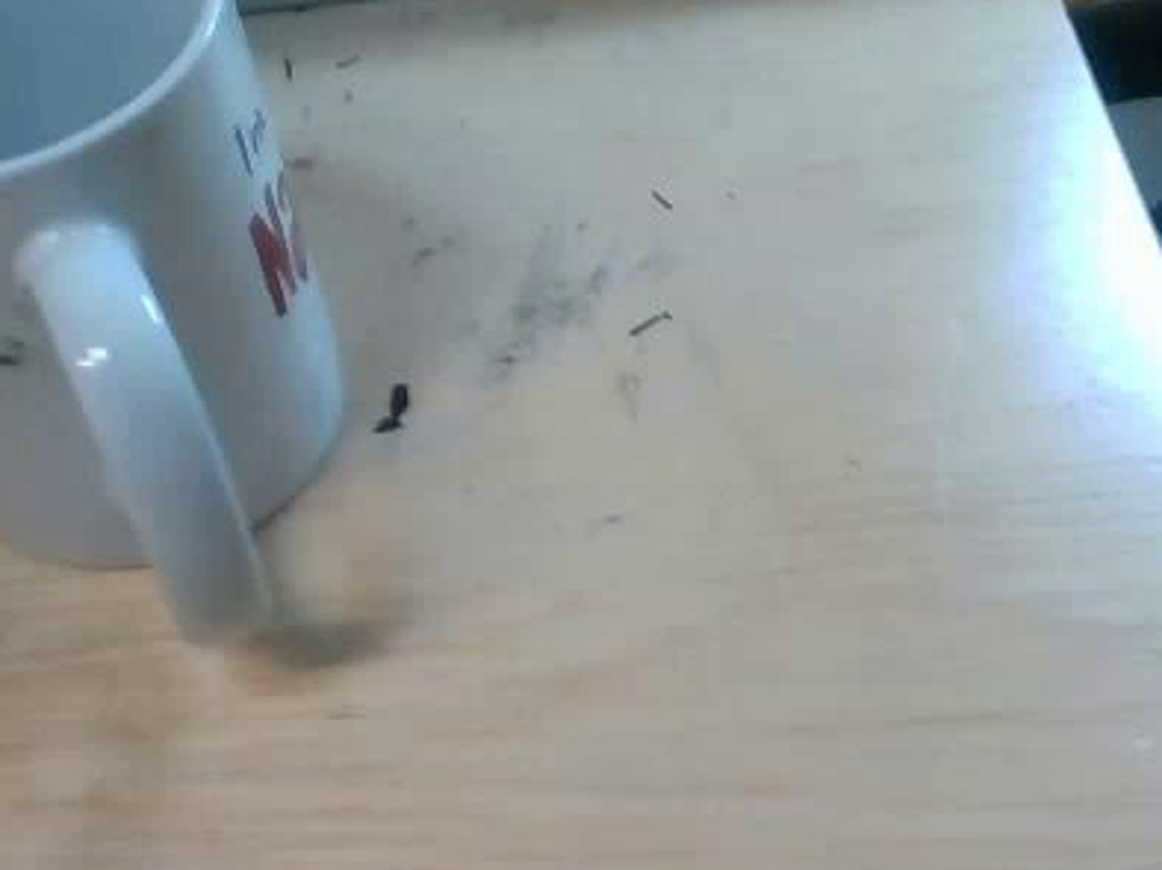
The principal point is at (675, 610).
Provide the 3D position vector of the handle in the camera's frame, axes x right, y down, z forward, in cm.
[-7.9, -2.5, 27.1]
